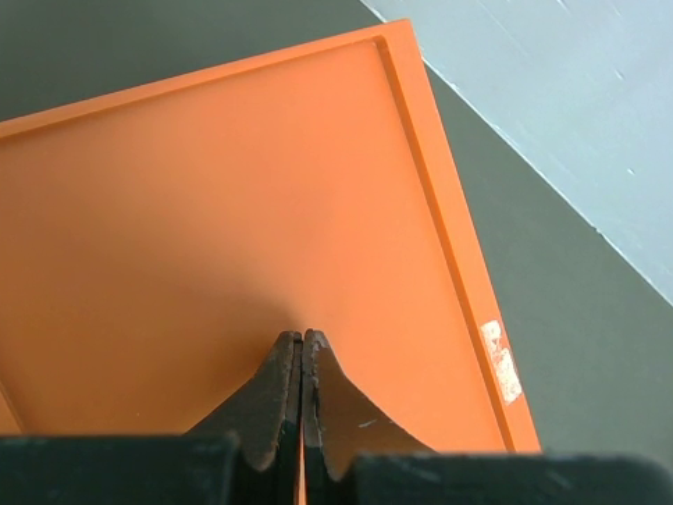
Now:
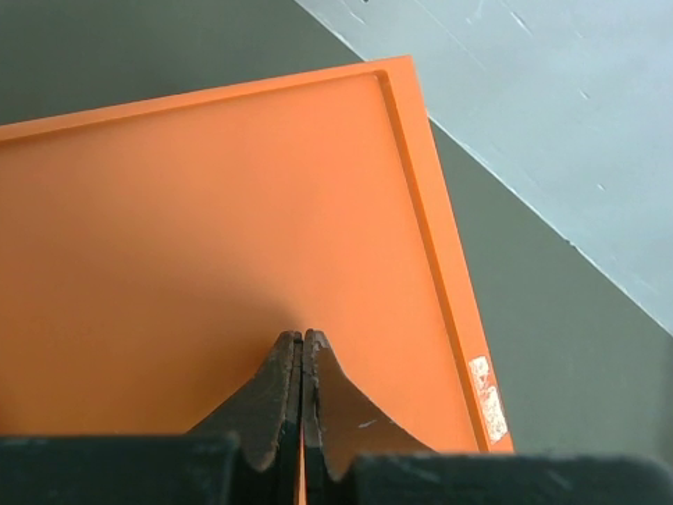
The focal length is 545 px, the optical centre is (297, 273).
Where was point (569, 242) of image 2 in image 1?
[595, 229]
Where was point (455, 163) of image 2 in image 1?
[485, 146]
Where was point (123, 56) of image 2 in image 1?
[169, 22]
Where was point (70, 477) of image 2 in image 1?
on the gripper
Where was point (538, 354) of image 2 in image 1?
[561, 338]
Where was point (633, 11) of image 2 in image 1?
out of view
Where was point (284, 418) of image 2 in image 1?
on the gripper
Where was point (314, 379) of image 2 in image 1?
on the gripper
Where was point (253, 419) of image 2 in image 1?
on the gripper
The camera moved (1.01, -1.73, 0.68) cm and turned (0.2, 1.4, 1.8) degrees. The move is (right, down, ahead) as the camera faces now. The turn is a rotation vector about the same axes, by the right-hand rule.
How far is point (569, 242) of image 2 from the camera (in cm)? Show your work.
In image 1: (595, 229)
Lens distortion: small
Without the rotation = (595, 229) rotated by (-0.2, -1.4, -1.8) degrees = (576, 222)
Shift in y = 222 - 242 = -20 px
Pixels from centre = 222 - 273 = -51 px
Depth = (focal length * move down - pixels from centre * move ahead) / shift = (545 * (-1.73) - (-51) * 0.68) / (-20) = (-942.85 - (-34.68)) / (-20) = -908.17 / (-20) = 45.4 cm
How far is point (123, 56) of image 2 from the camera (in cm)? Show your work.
In image 1: (169, 22)
Lens distortion: small
Without the rotation = (169, 22) rotated by (-0.2, -1.4, -1.8) degrees = (147, 27)
Shift in y = 27 - 56 = -29 px
Pixels from centre = 27 - 273 = -246 px
Depth = (focal length * move down - pixels from centre * move ahead) / shift = (545 * (-1.73) - (-246) * 0.68) / (-29) = (-942.85 - (-167.28)) / (-29) = -775.57 / (-29) = 26.7 cm
